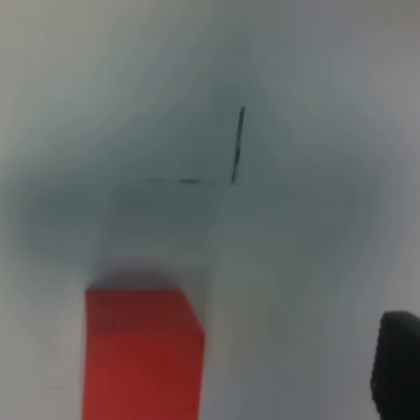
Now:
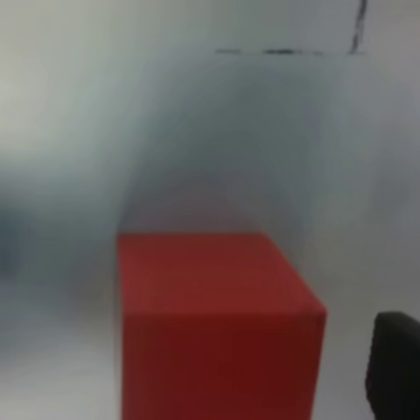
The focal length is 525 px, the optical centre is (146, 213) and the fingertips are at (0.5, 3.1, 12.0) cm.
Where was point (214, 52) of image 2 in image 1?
[148, 181]
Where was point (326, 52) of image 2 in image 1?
[216, 181]
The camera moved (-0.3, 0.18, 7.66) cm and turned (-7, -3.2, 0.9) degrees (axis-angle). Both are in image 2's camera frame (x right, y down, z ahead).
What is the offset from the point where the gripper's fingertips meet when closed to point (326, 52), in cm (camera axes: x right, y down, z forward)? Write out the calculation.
Same point in image 1: (216, 181)
Lens distortion: small
Without the rotation = (216, 181) rotated by (7, 3.2, -0.9) degrees = (246, 114)
Parallax in x = 246 - 326 = -80 px
Pixels from centre = 246 - 146 = 100 px
Depth = (focal length * move right - pixels from centre * move ahead) / parallax = (525 * (-0.3) - 100 * 7.66) / (-80) = (-157.5 - 766) / (-80) = -923.5 / (-80) = 11.5 cm
Right of the camera = (x - centre x) * depth / focal length = (326 - 146) * 11.5 / 525 = 3.9 cm
Down from the camera = (y - centre y) * depth / focal length = (52 - 213) * 11.5 / 525 = -3.5 cm
Offset = (right, down, depth) - fingertips = (3.9, -3.5, 11.5) - (0.5, 3.1, 12.0) = (3.4, -6.6, -0.5) cm
Is that point where the fingertips would close? no
